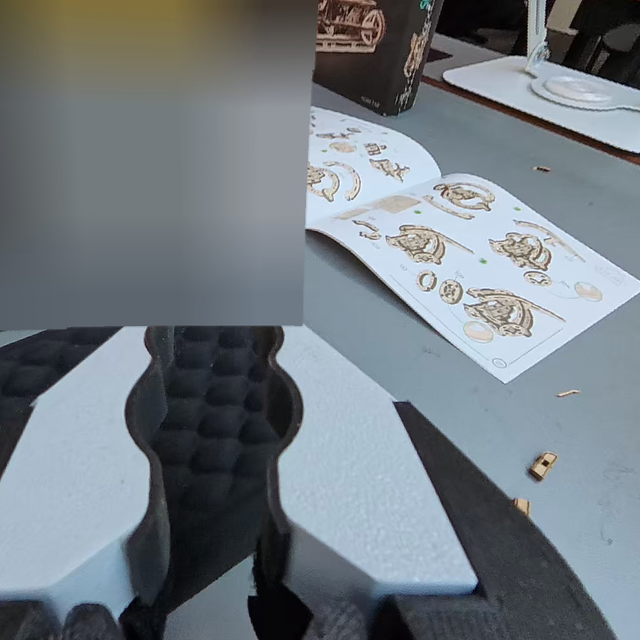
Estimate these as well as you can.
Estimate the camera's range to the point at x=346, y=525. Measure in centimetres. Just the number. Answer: 7.2
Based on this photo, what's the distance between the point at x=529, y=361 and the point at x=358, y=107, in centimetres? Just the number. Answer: 32.4
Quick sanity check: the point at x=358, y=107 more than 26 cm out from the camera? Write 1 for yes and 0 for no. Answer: 1
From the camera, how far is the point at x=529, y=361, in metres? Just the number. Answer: 0.265
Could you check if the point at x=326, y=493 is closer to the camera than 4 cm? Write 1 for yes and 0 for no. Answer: 0
